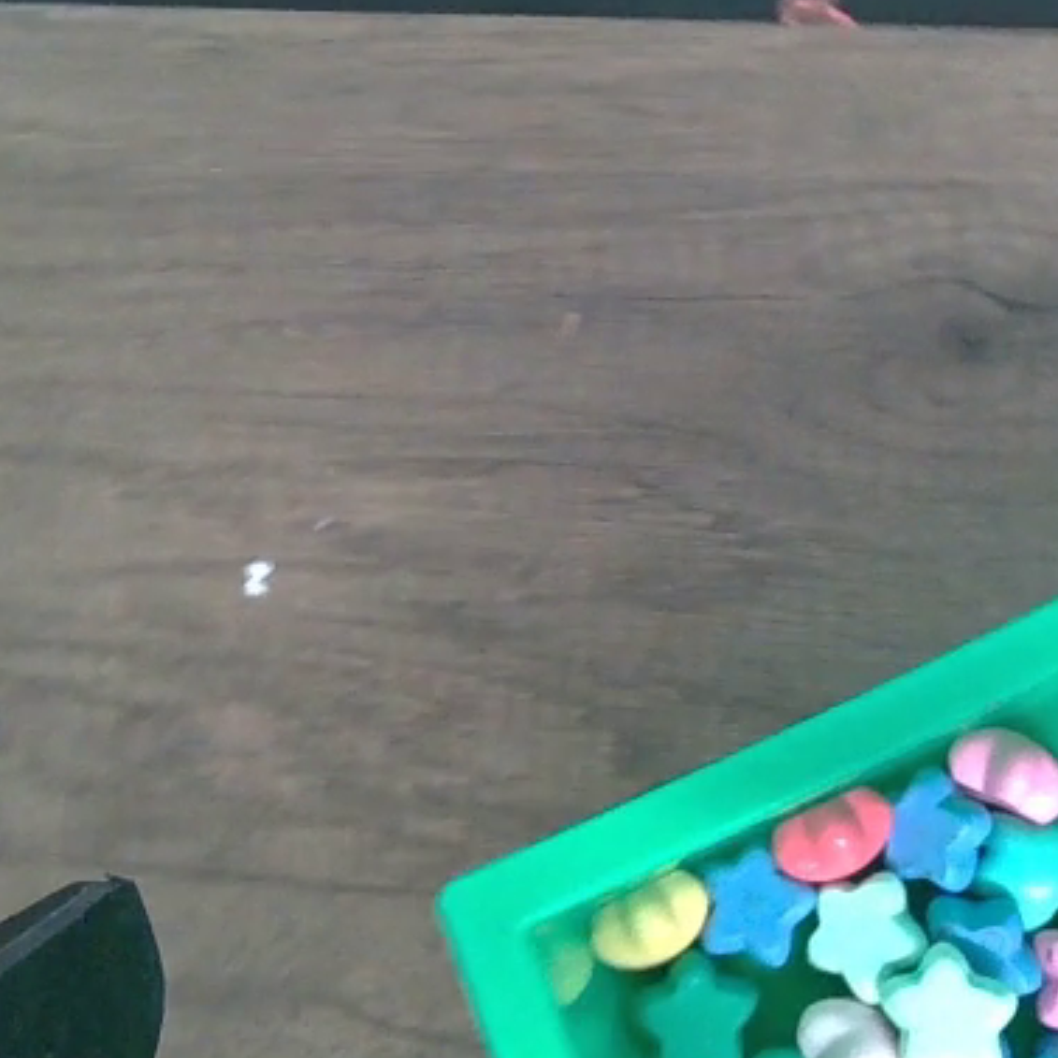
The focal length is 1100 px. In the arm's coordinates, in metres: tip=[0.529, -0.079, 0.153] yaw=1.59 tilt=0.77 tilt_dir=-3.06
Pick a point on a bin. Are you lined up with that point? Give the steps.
Bin: at (677, 848)
Where the gripper would land if it went straight down: (703, 932)
Offset right in the image ≈ -0.002 m
Offset up in the image ≈ 0.011 m
Image right, in the arm's axes = (cos(yaw), sin(yaw)) = (cos(1.59), sin(1.59)) = (-0.019, 1.000)
Image up, in the arm's axes = (-sin(yaw), cos(yaw)) = (-1.000, -0.019)
Move = offset right · image right + offset up · image up = -0.002 · (-0.019, 1.000) + 0.011 · (-1.000, -0.019) = (-0.011, -0.002) m
Target = tip + move = (0.529, -0.079) + (-0.011, -0.002) = (0.518, -0.081) m
Length of the move = √((-0.011)² + (-0.002)²) = 0.011 m
Lined up (within 0.02 m)? 0.011 < 0.02, so yes
